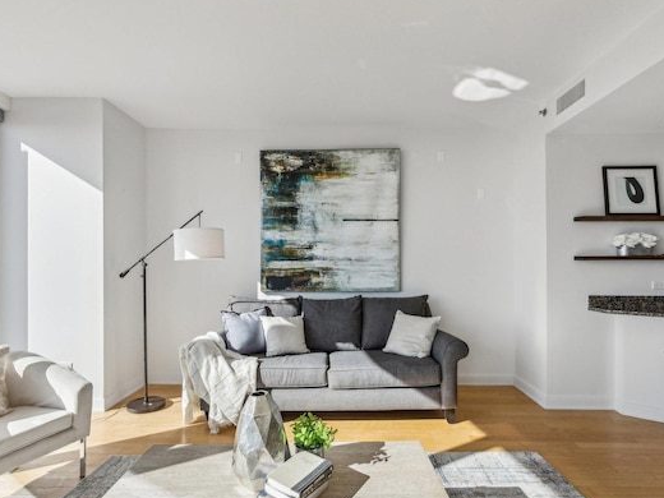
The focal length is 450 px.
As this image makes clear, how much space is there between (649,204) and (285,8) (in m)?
3.46

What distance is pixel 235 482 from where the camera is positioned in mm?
1888

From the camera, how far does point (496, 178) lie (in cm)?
463

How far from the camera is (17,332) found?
12.9 feet

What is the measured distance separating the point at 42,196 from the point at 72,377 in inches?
77.0

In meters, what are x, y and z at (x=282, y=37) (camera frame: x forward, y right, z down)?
(2.84, -0.31, -1.33)

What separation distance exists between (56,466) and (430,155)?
13.4 ft

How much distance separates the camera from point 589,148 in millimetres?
3951

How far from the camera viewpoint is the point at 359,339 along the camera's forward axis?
4.20m

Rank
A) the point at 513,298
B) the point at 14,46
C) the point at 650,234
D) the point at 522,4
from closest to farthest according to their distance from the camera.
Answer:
the point at 522,4, the point at 14,46, the point at 650,234, the point at 513,298

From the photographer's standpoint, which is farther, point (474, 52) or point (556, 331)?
point (556, 331)

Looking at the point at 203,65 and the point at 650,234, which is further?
the point at 650,234

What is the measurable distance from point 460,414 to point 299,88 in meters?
3.04

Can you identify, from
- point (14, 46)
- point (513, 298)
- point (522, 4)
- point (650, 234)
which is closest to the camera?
point (522, 4)

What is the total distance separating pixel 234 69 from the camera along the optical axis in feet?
10.9

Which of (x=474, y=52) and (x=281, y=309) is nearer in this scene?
(x=474, y=52)

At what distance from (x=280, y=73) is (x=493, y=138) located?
243 cm

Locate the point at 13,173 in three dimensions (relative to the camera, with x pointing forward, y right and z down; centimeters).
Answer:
(396, -278, -66)

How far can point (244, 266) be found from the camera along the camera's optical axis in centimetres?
469

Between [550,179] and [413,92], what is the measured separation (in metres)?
1.47

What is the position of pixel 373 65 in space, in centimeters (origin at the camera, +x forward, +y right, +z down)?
(324, 30, -132)

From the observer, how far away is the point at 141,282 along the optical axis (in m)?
4.56

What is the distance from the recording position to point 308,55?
3.08m
